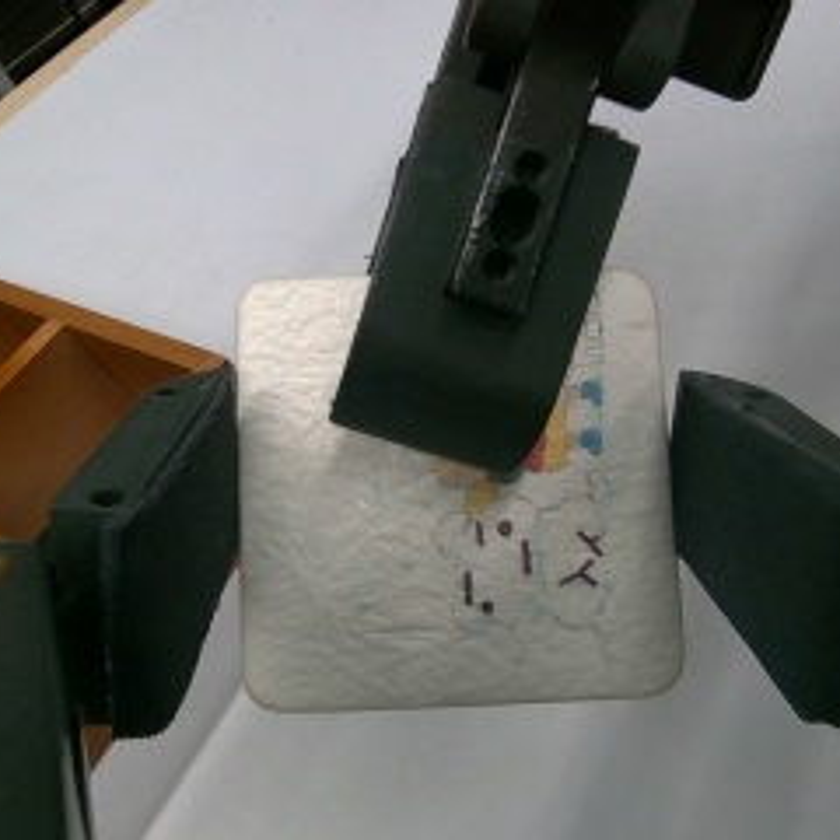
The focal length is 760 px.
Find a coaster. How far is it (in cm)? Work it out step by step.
Location: (453, 586)
Opposite edges: (242, 497), (666, 484)
Size in pixels = sqrt((666 - 242)**2 + (497 - 484)**2) = 424 px
Physical size ~ 5.2 cm
Depth = focal length * physical size / size in pixels = 760 * 5.2 / 424 = 9.3 cm
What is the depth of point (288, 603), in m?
0.091
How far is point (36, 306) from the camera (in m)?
0.222
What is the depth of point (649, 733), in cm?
15.7
